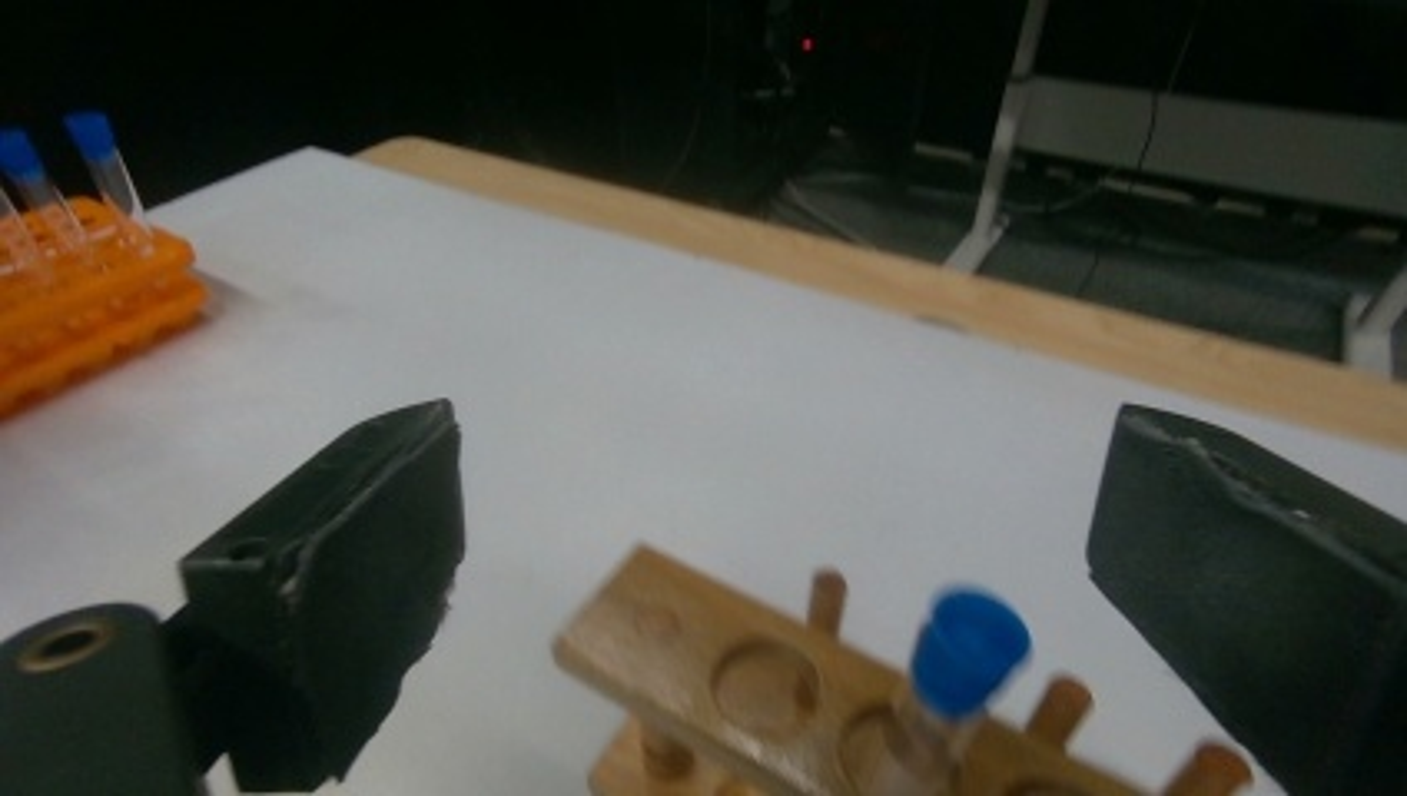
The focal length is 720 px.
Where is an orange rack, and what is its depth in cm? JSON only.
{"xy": [104, 300], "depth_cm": 36.9}
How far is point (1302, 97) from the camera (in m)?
1.473
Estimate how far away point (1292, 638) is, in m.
0.064
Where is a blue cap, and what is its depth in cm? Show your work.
Pixel: (973, 638)
Opposite edges: (936, 711), (997, 600)
Apparent size = √((997 - 936)² + (711 - 600)²) = 127 px
Actual size ≈ 2.2 cm
Distance = focal length · actual size / apparent size = 720 · 2.2 / 127 = 12.5 cm
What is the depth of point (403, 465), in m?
0.074
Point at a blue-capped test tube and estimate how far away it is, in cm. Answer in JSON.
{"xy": [91, 131], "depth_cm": 34.6}
